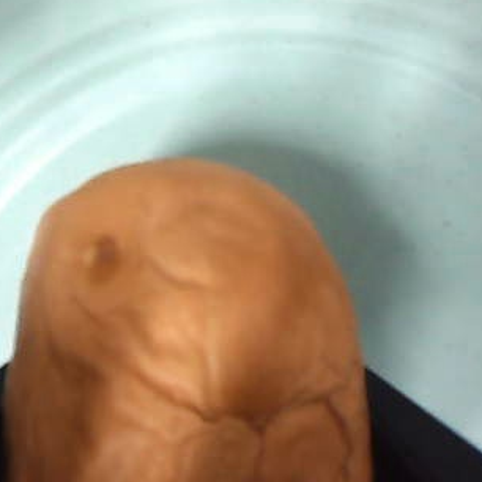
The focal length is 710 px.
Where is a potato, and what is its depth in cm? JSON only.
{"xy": [188, 410], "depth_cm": 7.7}
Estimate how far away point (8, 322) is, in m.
0.14
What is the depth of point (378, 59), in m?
0.13
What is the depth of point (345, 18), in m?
0.12
